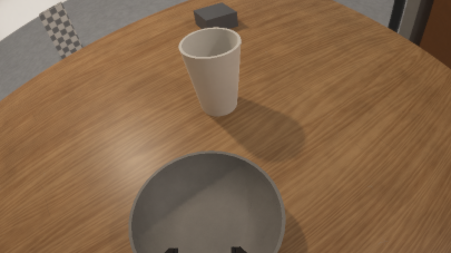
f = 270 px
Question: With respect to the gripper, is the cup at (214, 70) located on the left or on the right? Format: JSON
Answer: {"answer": "right"}

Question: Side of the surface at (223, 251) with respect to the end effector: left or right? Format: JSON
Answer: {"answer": "right"}

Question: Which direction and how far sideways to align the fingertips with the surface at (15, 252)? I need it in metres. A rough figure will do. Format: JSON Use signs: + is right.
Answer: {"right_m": -0.23}

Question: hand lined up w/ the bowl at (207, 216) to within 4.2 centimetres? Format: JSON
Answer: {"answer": true}

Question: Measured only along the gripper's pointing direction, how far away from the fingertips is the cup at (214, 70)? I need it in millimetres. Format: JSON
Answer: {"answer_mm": 131}

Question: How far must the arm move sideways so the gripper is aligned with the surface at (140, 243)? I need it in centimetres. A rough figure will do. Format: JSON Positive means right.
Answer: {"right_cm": -5}

